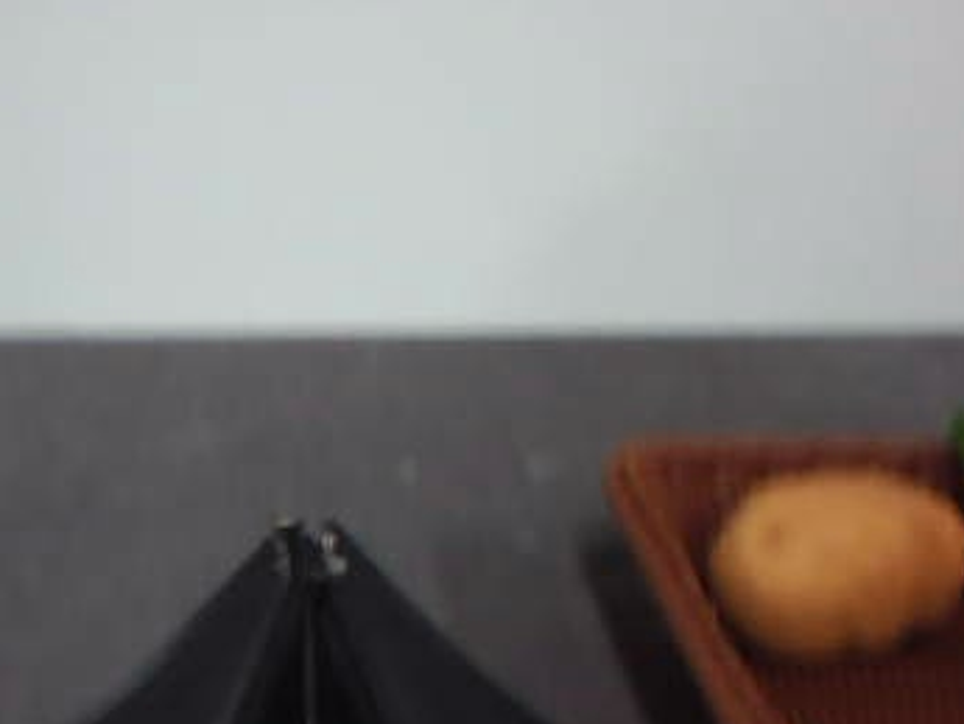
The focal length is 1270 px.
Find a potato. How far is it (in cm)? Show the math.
Pixel: (831, 560)
Opposite edges: (839, 471), (839, 655)
Size in the image = 655 - 471 = 184 px
True size ≈ 6.5 cm
Distance = focal length * true size / size in the image = 1270 * 6.5 / 184 = 44.9 cm
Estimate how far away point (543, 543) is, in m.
0.550
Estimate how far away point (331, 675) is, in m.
0.106
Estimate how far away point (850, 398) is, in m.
0.702
